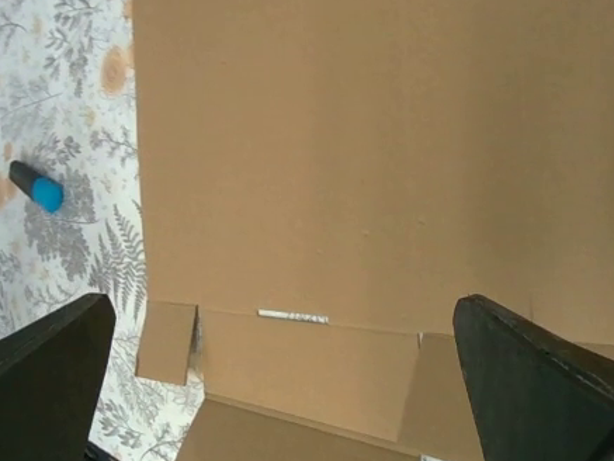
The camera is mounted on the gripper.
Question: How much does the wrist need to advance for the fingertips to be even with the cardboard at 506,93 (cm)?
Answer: Around 14.0 cm forward.

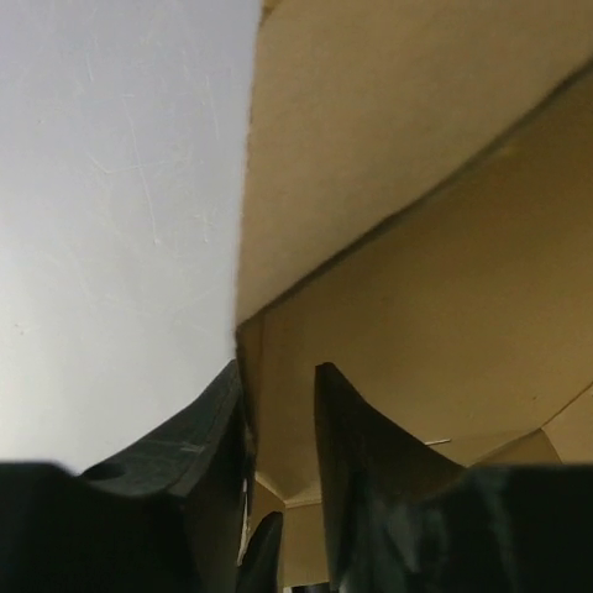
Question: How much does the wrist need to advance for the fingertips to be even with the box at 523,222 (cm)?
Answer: Around 5.7 cm forward.

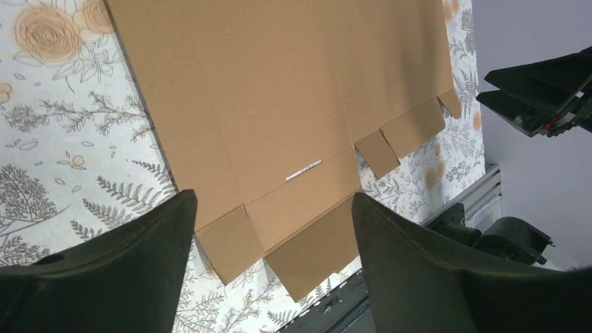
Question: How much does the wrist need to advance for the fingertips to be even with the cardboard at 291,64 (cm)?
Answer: Around 23.3 cm forward.

